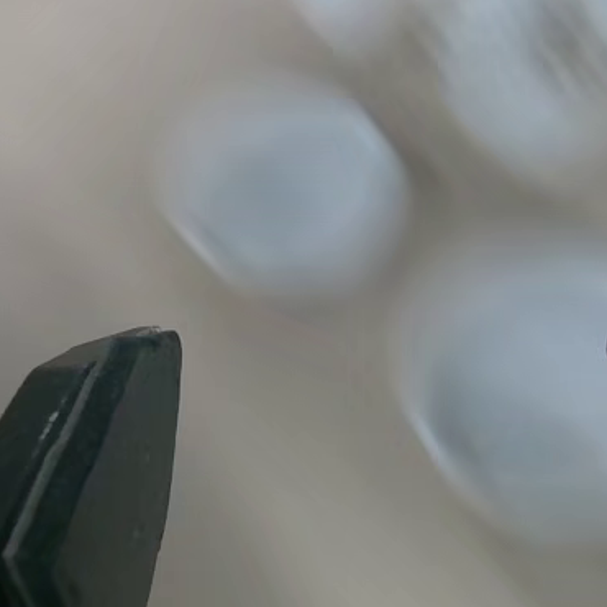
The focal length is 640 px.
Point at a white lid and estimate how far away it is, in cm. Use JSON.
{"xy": [284, 187], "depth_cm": 17.7}
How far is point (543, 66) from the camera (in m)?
0.184
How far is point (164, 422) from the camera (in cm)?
9.0
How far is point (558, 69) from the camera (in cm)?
18.3
